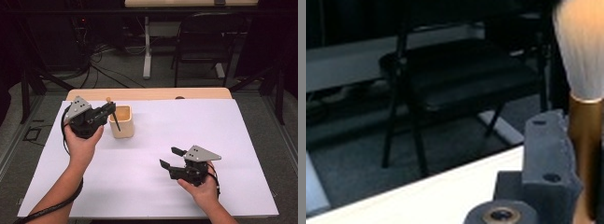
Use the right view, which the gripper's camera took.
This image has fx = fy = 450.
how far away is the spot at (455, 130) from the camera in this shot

About 181.3 cm.

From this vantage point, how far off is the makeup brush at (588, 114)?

About 9.4 cm.

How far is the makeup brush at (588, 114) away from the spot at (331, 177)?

About 161.3 cm.

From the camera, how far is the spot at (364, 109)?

About 207.1 cm.

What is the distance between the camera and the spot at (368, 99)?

About 216.4 cm.

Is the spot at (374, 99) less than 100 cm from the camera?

No.

